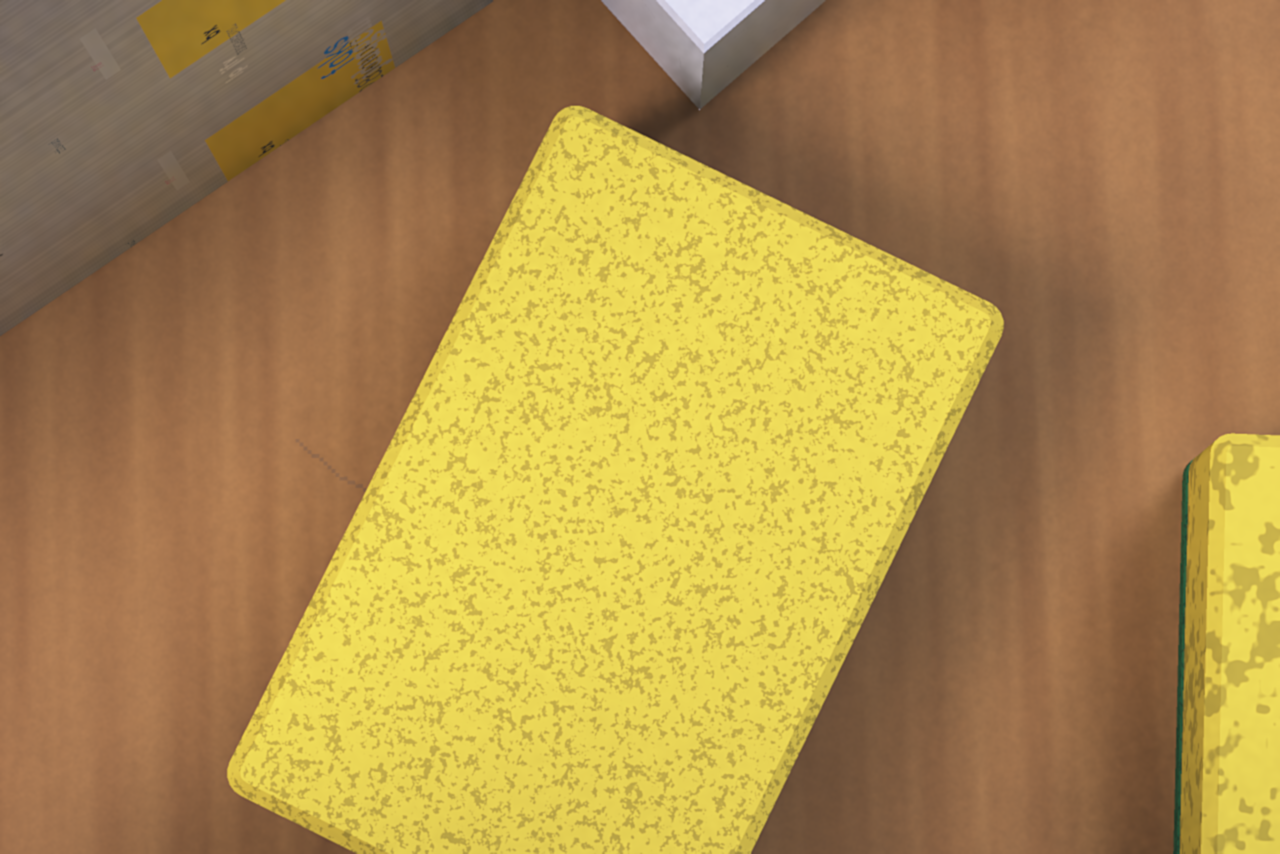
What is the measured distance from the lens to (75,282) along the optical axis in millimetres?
571

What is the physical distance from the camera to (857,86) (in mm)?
577

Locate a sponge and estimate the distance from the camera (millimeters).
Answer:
(618,522), 529 millimeters

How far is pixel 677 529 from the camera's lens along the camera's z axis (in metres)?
0.529

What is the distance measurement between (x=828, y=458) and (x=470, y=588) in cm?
5.4

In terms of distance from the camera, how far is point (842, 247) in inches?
21.03

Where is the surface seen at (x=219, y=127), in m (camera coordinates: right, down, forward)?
(-0.061, -0.043, 0.543)

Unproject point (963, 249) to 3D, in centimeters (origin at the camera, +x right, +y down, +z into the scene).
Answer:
(4.9, -2.7, 57.4)

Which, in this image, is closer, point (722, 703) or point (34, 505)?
point (722, 703)

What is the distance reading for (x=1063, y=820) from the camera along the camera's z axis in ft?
1.847

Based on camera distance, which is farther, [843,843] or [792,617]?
[843,843]

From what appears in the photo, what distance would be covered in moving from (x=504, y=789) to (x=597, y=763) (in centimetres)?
1.3

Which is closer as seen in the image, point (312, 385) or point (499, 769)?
point (499, 769)

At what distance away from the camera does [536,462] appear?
20.87 inches

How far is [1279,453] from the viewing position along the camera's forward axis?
53.9cm

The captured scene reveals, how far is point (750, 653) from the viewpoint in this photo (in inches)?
20.73

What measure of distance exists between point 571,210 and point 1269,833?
132 millimetres

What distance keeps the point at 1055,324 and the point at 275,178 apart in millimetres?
121
